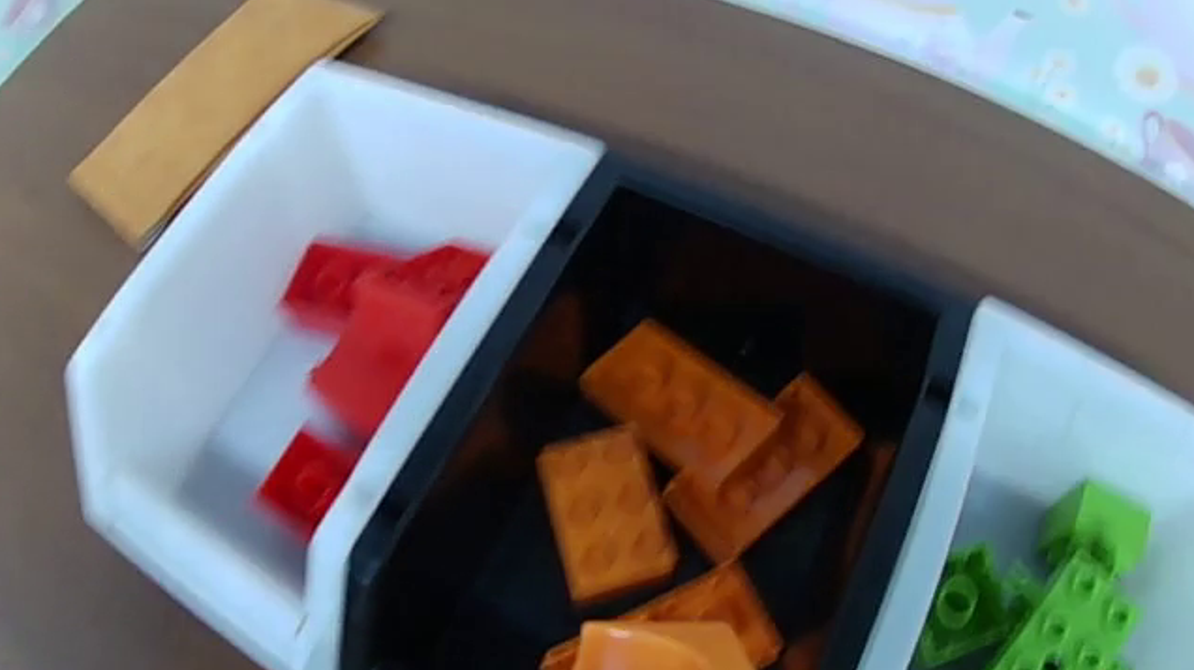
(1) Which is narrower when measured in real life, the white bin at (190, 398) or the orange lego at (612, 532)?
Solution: the orange lego
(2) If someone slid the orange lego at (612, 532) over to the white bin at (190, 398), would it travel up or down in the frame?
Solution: up
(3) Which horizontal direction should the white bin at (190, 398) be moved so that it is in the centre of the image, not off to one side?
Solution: right
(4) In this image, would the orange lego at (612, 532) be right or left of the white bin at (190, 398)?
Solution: right
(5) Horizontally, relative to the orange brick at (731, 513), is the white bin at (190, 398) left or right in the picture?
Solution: left
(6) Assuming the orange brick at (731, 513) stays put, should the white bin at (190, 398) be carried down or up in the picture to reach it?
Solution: down
